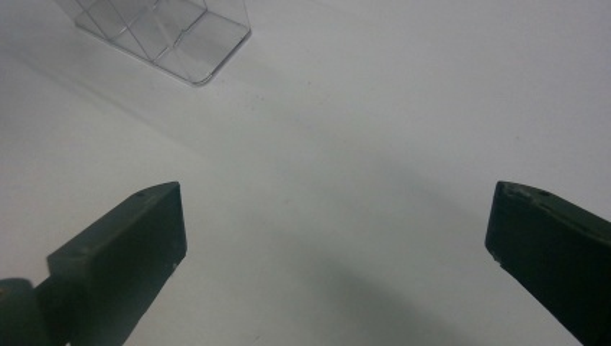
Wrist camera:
The distance between the lens and the surface at <49, 62> is 21.7 cm.
In the comparison between the surface at <411, 219> and the surface at <379, 68>, the closer to the camera is the surface at <411, 219>.
The direct distance between the surface at <188, 25> and the surface at <379, 68> works out to 13.9 cm.
In the real scene, the surface at <49, 62> and the surface at <411, 219> are separated by 25.9 cm, point to point.
The vector from the surface at <301, 245> to the surface at <492, 182> has a length of 10.4 cm.
The camera sees the surface at <188, 25> at a depth of 22.3 cm.
Between the surface at <542, 107> and the surface at <301, 245>, the nearer to the camera turns out to be the surface at <301, 245>.
